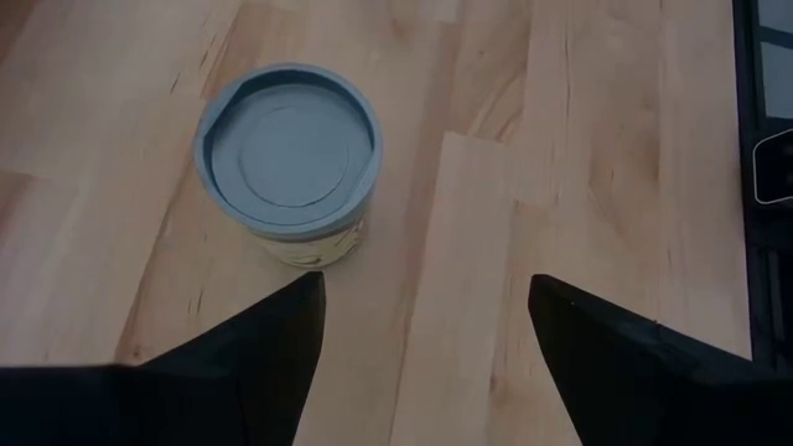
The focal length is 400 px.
The gripper should point straight at the blue-grey-topped can at (288, 156). How far must it move in each in-plane direction? Give it in cm. Answer in a sentence. -> Move the gripper 5.2 cm to the left and 2.9 cm up.
If the hand keeps moving straight where it points, how far until the fingertips are level with the blue-grey-topped can at (288, 156)? Give it in cm. Tell me briefly. -> 5.3 cm in the pointing direction.
